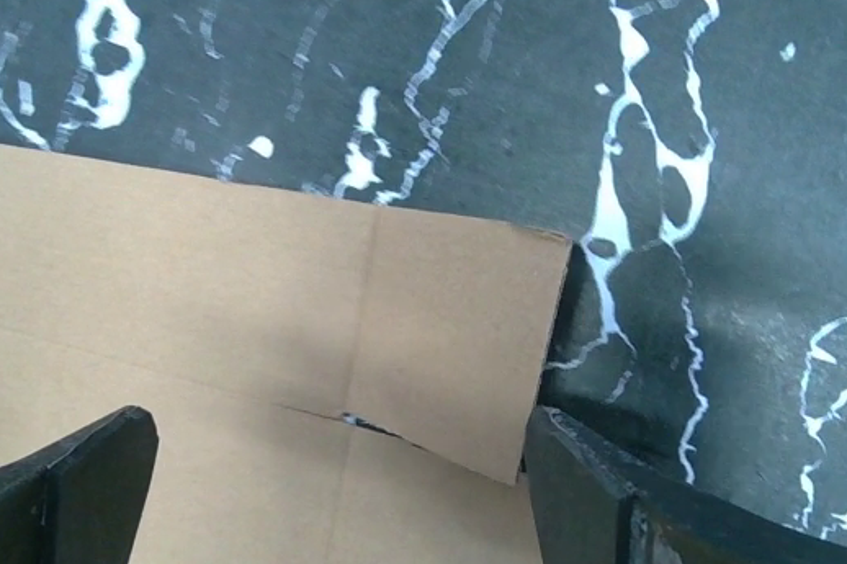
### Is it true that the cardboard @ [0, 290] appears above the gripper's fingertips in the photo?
yes

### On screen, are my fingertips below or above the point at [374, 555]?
above

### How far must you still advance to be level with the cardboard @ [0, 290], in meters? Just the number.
0.08

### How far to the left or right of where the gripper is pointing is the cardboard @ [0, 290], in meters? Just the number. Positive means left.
+0.11

